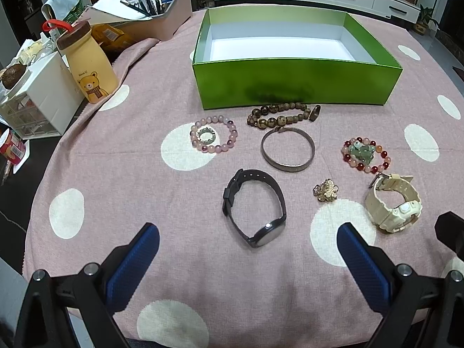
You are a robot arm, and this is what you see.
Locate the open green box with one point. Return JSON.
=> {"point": [296, 83]}
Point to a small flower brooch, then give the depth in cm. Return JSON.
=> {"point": [326, 190], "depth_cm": 20}
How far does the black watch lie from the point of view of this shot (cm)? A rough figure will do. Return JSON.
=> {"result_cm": 21}
